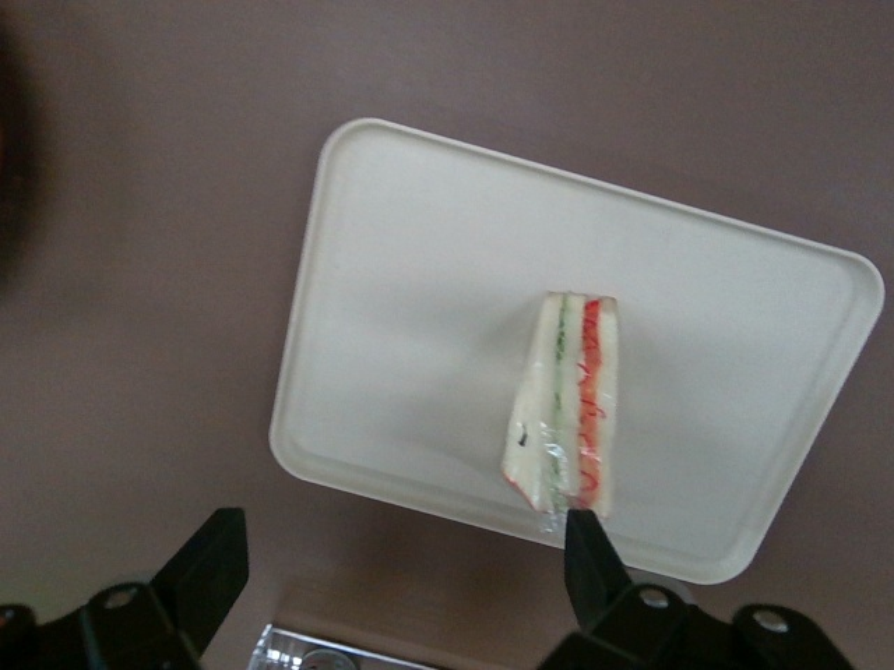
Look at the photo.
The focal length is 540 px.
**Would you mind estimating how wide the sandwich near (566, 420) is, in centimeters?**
Best guess: 6.6 cm.

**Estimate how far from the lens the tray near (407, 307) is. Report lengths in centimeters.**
37.8 cm from the camera.

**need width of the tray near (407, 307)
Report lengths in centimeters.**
About 27.1 cm, judging by the image.

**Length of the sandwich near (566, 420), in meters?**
It comes to about 0.166 m.

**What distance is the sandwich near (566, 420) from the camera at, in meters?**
Roughly 0.350 m from the viewpoint.

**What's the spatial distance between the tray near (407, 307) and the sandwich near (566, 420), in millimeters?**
I'd say 132 mm.

